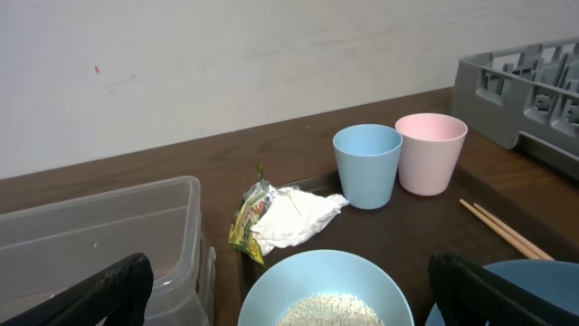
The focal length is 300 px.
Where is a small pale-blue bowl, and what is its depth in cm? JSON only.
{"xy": [317, 272], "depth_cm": 24.8}
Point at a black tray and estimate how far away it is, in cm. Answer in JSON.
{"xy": [422, 225], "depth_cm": 32.3}
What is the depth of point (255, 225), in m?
0.318
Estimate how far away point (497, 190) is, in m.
0.355
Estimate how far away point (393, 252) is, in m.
0.298
